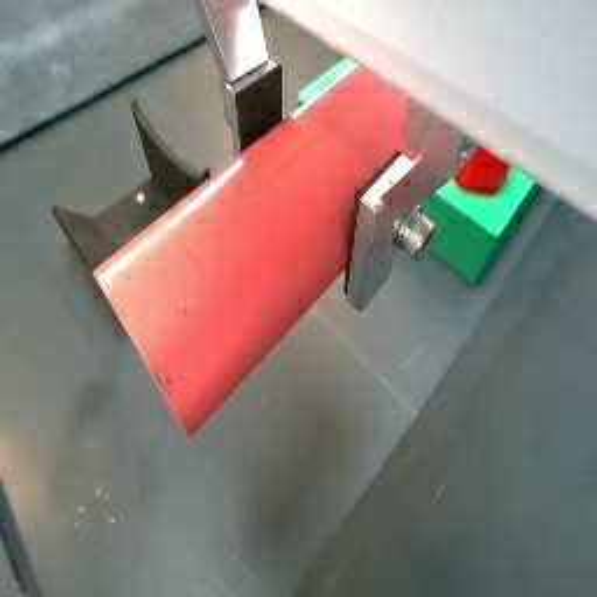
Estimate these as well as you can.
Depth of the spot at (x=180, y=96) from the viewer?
487 millimetres.

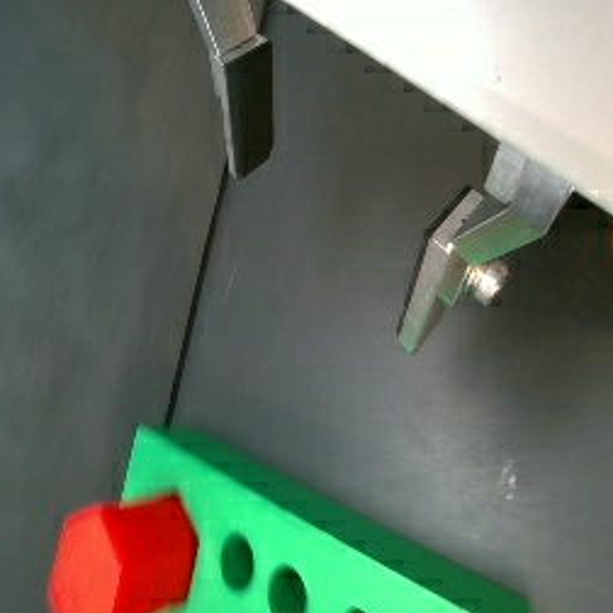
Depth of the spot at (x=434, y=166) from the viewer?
242 millimetres.

